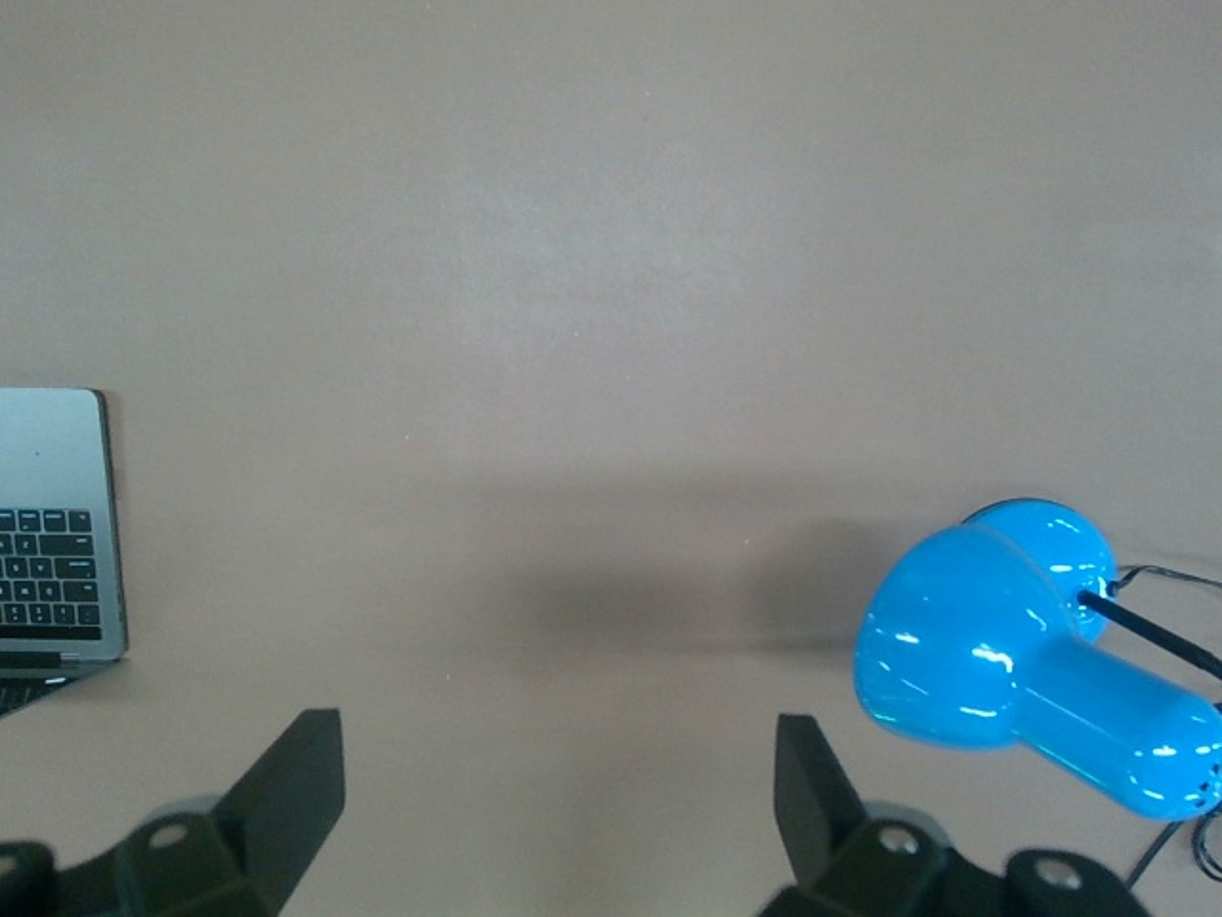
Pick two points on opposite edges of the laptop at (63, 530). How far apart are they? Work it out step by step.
Physical span: about 23.2 cm
Endpoints: (63, 388), (63, 684)
Apparent span = 684 - 388 = 296 px
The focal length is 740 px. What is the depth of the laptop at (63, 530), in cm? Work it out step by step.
Distance from the camera = focal length * physical span / apparent span = 740 * 23.2 / 296 = 58.0 cm
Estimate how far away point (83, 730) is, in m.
0.59
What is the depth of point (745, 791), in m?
0.60
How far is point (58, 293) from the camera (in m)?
0.54
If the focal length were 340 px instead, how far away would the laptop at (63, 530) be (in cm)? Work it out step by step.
Distance from the camera = focal length * physical span / apparent span = 340 * 23.2 / 296 = 26.6 cm
